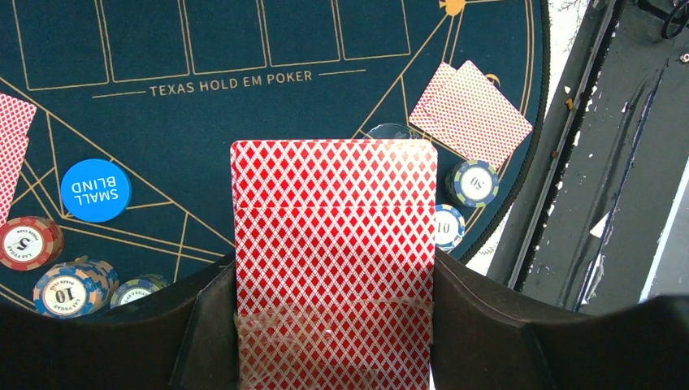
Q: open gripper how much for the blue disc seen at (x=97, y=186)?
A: approx. 0.051 m
